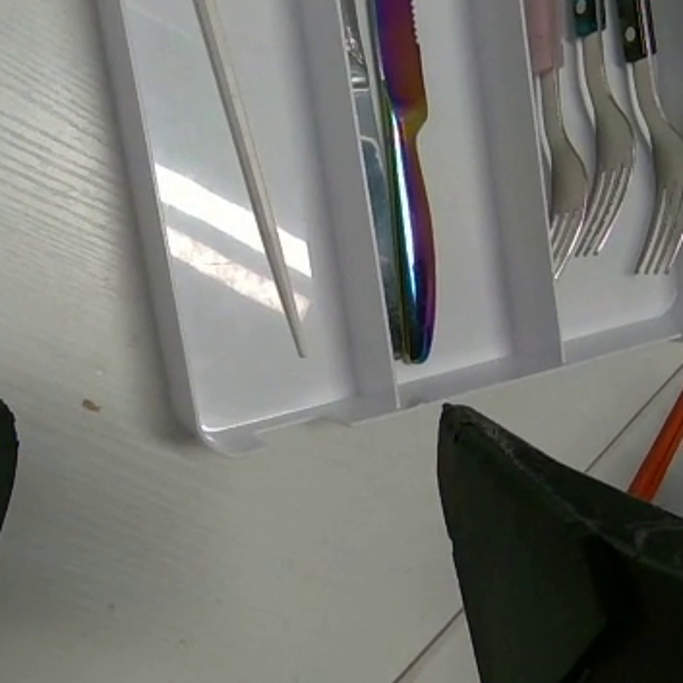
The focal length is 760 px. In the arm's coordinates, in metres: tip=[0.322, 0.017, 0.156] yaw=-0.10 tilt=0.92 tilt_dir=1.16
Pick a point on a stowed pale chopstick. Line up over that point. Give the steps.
Stowed pale chopstick: pixel (242, 151)
Spot straight below the gripper: (93, 368)
Error right in the picture ≈ 0.057 m
Error up in the picture ≈ 0.084 m
Picture right, in the arm's axes = (cos(yaw), sin(yaw)) = (cos(-0.10), sin(-0.10)) = (0.995, -0.100)
Picture up, in the arm's axes = (-sin(yaw), cos(yaw)) = (0.100, 0.995)
Move = error right × picture right + error up × picture up = 0.057 × (0.995, -0.100) + 0.084 × (0.100, 0.995) = (0.065, 0.078) m
New position = tip + move = (0.322, 0.017) + (0.065, 0.078) = (0.387, 0.095) m
Distance to move = √(0.065² + 0.078²) = 0.102 m
Lined up before moving (within 0.02 m)? 0.102 ≥ 0.02, so no
